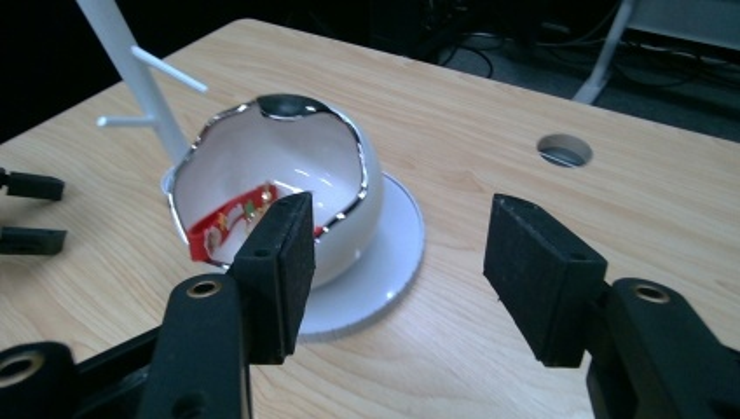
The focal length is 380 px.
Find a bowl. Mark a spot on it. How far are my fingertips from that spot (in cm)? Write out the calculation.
Where the fingertips would meet: pixel (399, 231), depth ≈ 11.2 cm
Bowl: pixel (281, 145), depth ≈ 28.8 cm
Ahead = object depth - fingertip depth = 28.8 - 11.2 = 17.6 cm
Right of the fingertips ≈ -7.5 cm
Down from the fingertips ≈ -5.5 cm
Total distance = √(ahead² + right² + down²) = √(17.6² + (-7.5)² + (-5.5)²) = 19.9 cm
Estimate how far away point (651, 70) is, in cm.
159.7
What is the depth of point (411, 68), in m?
0.477
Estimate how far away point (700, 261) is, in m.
0.274
